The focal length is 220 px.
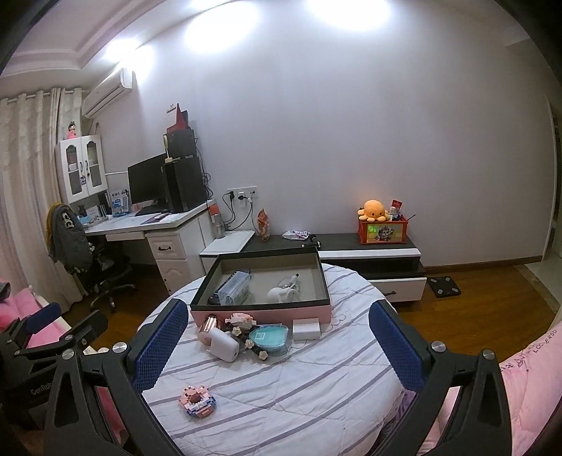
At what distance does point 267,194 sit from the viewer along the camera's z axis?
5.227 ft

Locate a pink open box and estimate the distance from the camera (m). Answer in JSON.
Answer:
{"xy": [260, 312], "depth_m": 0.395}

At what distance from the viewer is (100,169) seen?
70.18 inches

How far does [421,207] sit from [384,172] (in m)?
0.414

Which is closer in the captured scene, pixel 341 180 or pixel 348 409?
pixel 348 409

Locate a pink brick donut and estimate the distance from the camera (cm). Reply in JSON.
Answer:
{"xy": [197, 402], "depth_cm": 24.0}

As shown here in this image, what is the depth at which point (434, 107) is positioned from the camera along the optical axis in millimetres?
1047

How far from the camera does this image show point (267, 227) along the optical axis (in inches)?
63.12

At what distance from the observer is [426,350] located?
0.060 meters

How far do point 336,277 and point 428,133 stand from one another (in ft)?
4.702

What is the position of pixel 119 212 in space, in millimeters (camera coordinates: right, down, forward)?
(-1725, -307, 1902)

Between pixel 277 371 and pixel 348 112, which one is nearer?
pixel 277 371

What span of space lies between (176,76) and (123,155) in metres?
0.988

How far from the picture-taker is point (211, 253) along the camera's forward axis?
145.4 centimetres

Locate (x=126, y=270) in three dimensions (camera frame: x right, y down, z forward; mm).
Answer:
(-1521, 302, 1792)

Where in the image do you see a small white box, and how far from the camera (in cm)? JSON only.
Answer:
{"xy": [307, 329], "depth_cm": 36.7}

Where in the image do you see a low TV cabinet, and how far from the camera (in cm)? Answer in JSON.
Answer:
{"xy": [368, 249], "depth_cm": 129.5}

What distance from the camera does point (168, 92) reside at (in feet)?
4.530

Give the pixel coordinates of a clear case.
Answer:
[237,289]

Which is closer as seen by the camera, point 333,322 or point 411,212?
point 333,322

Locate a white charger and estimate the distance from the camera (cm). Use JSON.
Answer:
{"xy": [225, 346], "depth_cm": 32.9}

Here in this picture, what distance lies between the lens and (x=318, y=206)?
5.093 ft

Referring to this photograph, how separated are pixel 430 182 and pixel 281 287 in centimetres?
149.2
